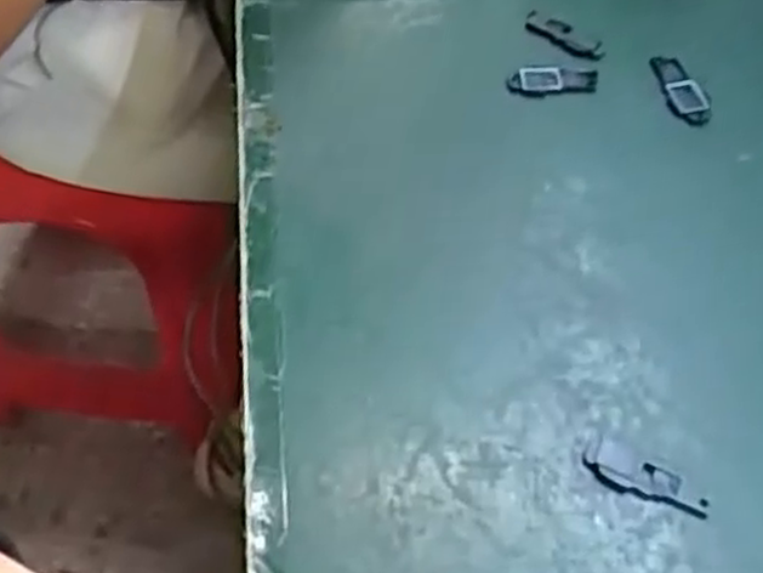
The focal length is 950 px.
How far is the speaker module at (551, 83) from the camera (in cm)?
43.2
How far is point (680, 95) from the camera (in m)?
0.425
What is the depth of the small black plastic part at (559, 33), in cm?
44.8
